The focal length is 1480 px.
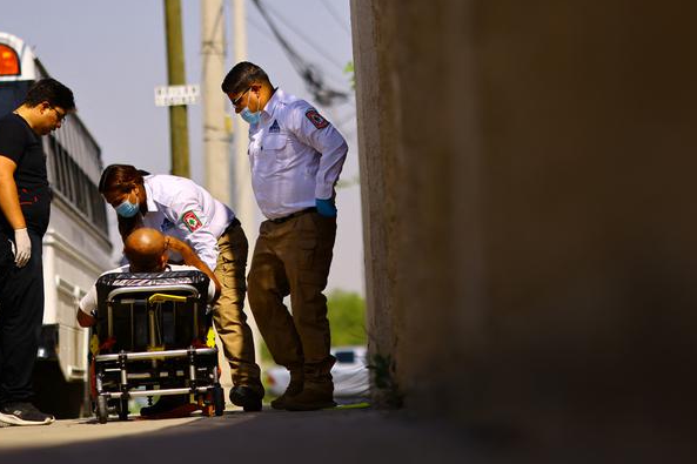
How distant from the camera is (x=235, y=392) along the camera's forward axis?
8.41m

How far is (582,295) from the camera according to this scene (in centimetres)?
361

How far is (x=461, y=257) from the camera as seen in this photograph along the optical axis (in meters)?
4.15

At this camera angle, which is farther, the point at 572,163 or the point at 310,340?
the point at 310,340

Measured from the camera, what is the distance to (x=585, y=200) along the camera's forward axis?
3.64 m

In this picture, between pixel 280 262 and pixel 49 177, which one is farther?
pixel 49 177

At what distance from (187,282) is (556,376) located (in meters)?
4.24

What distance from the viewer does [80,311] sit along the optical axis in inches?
316

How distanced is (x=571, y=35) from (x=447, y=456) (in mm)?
1263

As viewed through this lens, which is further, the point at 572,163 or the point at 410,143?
the point at 410,143

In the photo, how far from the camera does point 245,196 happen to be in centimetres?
2138

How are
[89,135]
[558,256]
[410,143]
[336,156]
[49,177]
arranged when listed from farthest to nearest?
1. [89,135]
2. [49,177]
3. [336,156]
4. [410,143]
5. [558,256]

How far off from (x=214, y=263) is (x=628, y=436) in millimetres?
4875

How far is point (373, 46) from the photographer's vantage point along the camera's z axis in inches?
260

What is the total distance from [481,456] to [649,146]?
1.01 metres

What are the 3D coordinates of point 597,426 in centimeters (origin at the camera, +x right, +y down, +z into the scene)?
(63, 49, 371)

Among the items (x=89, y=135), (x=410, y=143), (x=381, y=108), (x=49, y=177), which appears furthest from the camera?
(x=89, y=135)

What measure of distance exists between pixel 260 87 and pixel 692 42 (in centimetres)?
465

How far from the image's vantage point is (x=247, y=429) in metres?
5.74

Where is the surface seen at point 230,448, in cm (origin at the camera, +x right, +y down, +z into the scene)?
(-39, 71, 486)

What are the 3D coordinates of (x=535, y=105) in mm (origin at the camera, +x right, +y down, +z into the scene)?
(472, -320, 3730)

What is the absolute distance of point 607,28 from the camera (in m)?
3.76

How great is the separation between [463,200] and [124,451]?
1.54 meters
